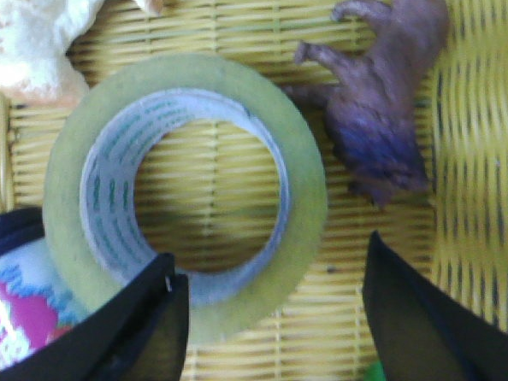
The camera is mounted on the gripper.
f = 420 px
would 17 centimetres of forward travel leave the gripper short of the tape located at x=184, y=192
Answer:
no
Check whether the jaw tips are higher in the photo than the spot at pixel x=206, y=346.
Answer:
Yes.
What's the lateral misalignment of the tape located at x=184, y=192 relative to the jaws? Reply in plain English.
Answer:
The horizontal offset in the image from the tool tip to the tape located at x=184, y=192 is 4.5 centimetres to the left.
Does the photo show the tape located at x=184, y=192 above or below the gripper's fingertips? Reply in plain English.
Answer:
In the photo, the tape located at x=184, y=192 is above the gripper's fingertips.
